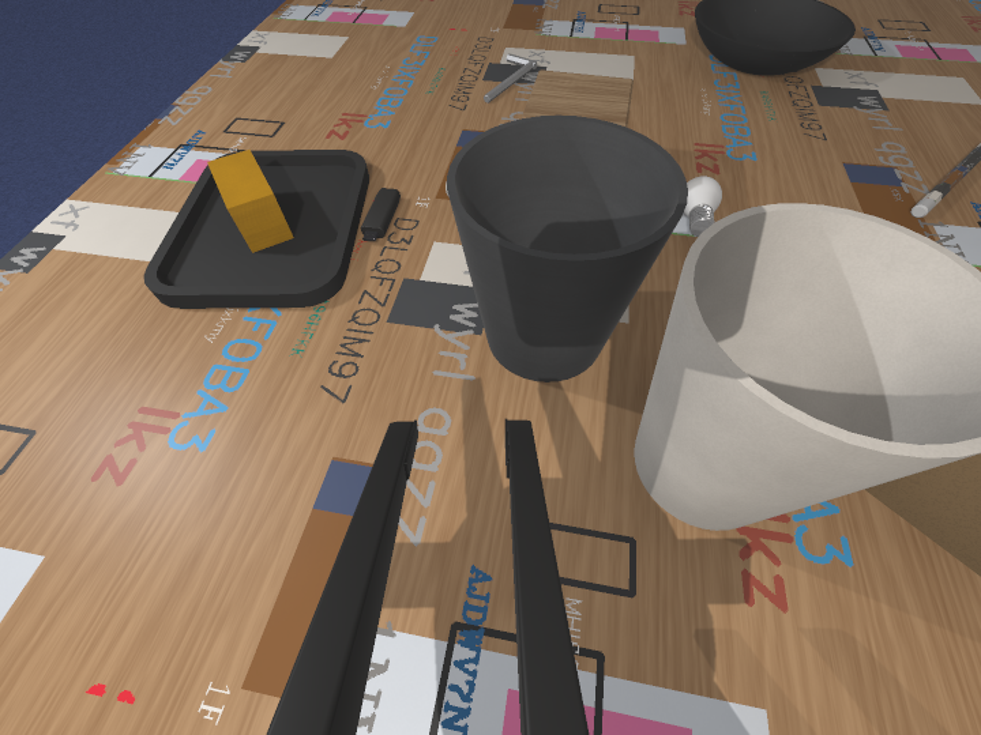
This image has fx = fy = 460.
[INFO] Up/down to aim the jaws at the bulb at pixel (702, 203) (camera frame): Up
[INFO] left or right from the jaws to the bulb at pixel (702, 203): Right
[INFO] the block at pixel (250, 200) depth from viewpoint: 0.260 m
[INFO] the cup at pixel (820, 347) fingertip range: 0.136 m
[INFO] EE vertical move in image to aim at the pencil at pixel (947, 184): Up
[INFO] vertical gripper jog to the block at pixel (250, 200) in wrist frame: 0.032 m up
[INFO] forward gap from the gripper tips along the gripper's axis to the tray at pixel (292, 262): 0.165 m
